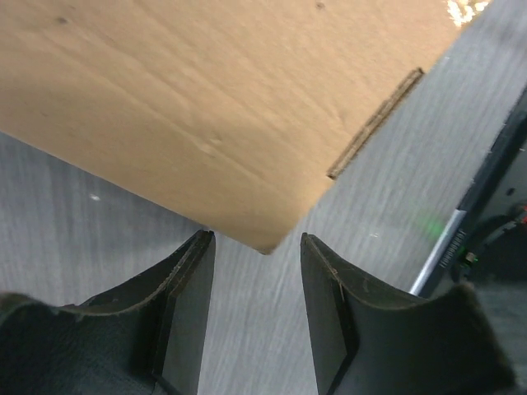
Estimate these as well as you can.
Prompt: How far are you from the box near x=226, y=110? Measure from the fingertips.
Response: approximately 7.0 cm

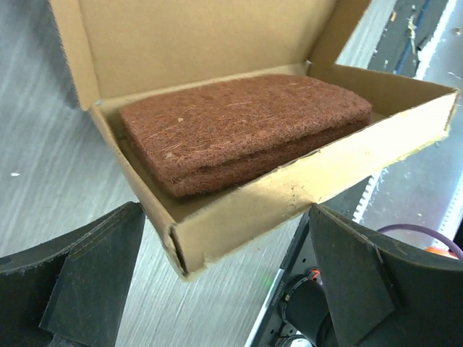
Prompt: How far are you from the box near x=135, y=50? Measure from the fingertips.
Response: approximately 11.5 cm

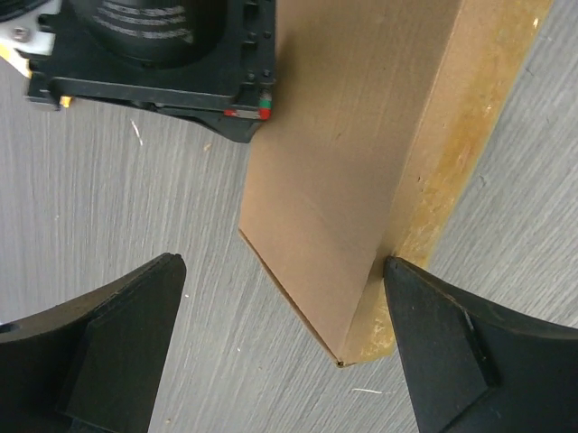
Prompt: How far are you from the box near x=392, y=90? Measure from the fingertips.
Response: approximately 8.1 cm

